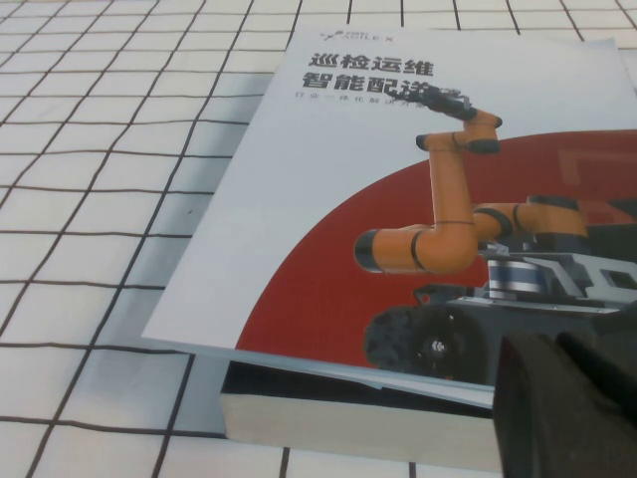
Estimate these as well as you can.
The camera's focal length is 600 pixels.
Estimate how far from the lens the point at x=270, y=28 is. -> 533 mm
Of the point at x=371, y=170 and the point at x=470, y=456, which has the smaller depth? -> the point at x=470, y=456
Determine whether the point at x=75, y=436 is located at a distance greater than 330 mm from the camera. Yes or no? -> no
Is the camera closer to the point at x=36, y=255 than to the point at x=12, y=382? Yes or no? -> no
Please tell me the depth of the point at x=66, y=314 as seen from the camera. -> 299 mm
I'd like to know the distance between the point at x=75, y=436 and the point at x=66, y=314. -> 71 mm
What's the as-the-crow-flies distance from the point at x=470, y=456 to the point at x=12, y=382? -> 197 mm
